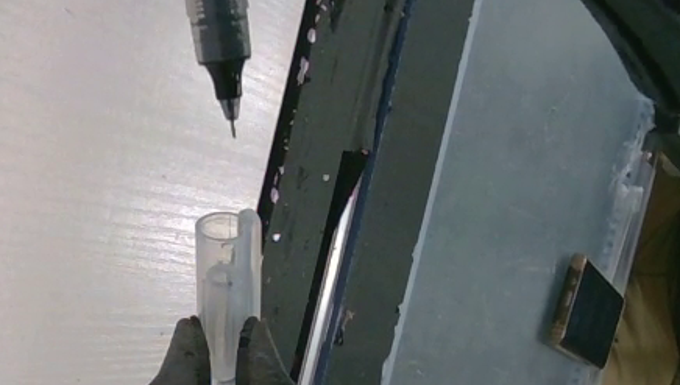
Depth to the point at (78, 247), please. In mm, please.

205

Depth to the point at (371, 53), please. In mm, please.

315

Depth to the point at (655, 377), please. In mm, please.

926

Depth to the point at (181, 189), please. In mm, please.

238

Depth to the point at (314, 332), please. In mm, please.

312

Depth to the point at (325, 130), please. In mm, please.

297

